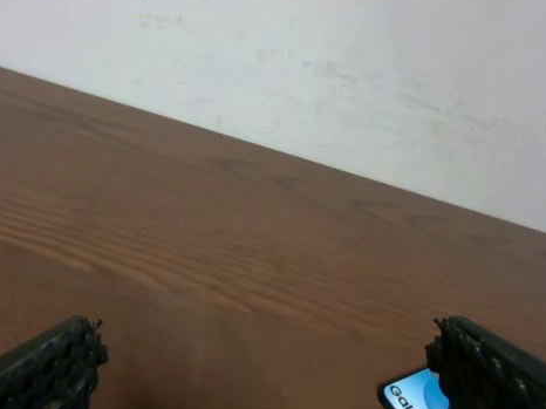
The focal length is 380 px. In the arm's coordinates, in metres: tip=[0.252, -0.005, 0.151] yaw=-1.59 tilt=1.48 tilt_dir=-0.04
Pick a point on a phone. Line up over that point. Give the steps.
Phone: pixel (410, 396)
Spot straight below the gripper: below the picture
Offset right in the picture ≈ 0.167 m
Offset up in the picture ≈ 0.106 m
Picture right, in the arm's axes = (cos(yaw), sin(yaw)) = (cos(-1.59), sin(-1.59)) = (-0.019, -1.000)
Picture up, in the arm's axes = (-sin(yaw), cos(yaw)) = (1.000, -0.019)
Move = offset right × picture right + offset up × picture up = 0.167 × (-0.019, -1.000) + 0.106 × (1.000, -0.019) = (0.103, -0.169) m
New position = tip + move = (0.252, -0.005) + (0.103, -0.169) = (0.355, -0.174) m
Distance to move = √(0.103² + (-0.169)²) = 0.198 m
Lined up to begin with (within 0.02 m)? 0.198 ≥ 0.02, so no
